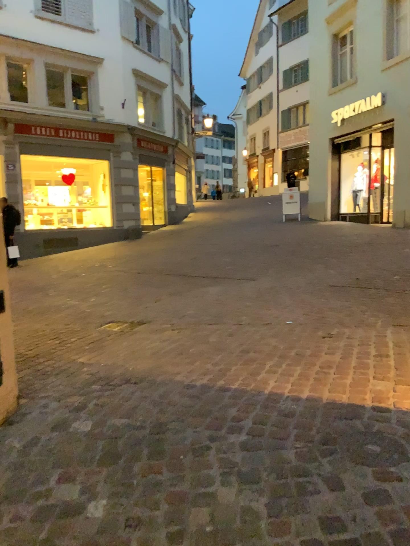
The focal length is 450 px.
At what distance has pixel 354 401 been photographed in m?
2.51

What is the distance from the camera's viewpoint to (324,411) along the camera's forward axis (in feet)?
7.91

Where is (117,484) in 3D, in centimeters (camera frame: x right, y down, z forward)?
(-37, 92, 192)

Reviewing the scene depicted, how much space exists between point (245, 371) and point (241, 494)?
1.30 meters

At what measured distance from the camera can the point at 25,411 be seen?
266cm

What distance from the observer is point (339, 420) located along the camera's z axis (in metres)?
2.30

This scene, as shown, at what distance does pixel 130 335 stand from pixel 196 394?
1.69 meters

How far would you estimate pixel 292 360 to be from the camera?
3.24 meters

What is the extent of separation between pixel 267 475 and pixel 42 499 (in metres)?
0.93

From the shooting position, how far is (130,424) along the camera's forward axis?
2.42m

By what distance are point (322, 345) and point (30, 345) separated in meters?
2.59

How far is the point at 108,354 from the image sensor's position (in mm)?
3740

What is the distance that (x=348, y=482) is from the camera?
1828 mm

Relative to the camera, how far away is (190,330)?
4332mm

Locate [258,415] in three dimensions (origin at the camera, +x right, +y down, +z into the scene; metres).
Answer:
(0.29, 0.79, 2.41)

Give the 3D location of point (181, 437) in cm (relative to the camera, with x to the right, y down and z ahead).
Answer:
(-11, 85, 226)

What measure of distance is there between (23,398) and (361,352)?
233cm
